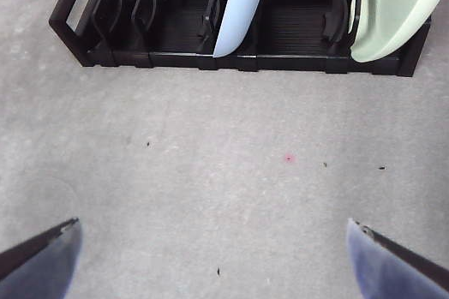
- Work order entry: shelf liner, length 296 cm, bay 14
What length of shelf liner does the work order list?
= The work order lists a shelf liner length of 296 cm.
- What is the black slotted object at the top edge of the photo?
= A dish rack
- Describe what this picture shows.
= A black rack holding a light blue item and a pale green item sits on a grey surface with a few dark specks, and two gripper fingers show at the lower corners.
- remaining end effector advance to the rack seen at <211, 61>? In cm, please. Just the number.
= 34.4
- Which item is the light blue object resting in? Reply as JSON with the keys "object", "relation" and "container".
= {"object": "light blue object", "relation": "in", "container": "black rack"}
